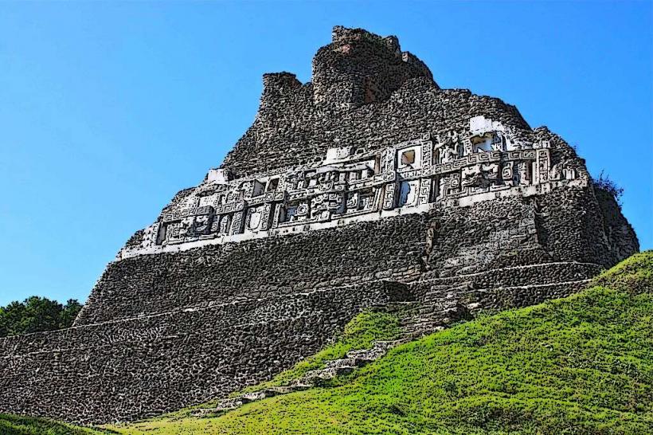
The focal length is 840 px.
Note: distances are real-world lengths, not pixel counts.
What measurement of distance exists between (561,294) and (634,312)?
2130 millimetres

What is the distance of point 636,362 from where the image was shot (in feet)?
48.9

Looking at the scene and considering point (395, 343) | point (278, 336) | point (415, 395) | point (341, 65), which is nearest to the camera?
point (415, 395)

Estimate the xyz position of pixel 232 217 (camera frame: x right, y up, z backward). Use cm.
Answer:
(-330, 1, -2948)

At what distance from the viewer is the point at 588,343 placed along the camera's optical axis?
15.7 metres

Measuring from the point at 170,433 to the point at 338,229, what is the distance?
12444 millimetres

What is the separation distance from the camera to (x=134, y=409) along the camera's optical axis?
858 inches

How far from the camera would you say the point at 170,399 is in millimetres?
21422

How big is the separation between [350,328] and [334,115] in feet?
40.2

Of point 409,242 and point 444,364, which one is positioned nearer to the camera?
point 444,364

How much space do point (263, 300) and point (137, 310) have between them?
259 inches

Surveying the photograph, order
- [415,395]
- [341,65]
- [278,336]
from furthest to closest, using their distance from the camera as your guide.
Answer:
[341,65] → [278,336] → [415,395]

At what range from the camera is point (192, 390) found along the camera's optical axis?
21375 mm

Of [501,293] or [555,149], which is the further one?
[555,149]

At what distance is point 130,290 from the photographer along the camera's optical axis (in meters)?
28.9

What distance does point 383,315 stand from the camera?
2034 cm

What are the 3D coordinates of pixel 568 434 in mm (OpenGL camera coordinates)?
(3755, -3371, -12984)

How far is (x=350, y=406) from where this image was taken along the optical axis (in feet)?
49.2

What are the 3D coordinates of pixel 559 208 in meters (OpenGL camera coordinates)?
(6.32, 0.25, -22.69)

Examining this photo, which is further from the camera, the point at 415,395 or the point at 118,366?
the point at 118,366

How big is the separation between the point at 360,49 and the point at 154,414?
56.1ft

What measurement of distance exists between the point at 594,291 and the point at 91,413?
1360 centimetres

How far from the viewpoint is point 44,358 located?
2544cm
